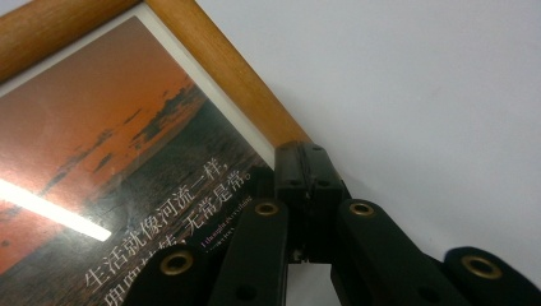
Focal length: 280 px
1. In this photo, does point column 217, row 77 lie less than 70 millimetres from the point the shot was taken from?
No
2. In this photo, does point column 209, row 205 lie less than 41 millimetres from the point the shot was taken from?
No
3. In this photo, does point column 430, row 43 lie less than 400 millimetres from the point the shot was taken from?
Yes
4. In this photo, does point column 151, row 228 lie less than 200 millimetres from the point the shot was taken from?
Yes
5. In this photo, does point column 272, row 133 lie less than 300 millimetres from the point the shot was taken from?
Yes
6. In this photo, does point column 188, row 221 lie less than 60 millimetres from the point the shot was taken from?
No
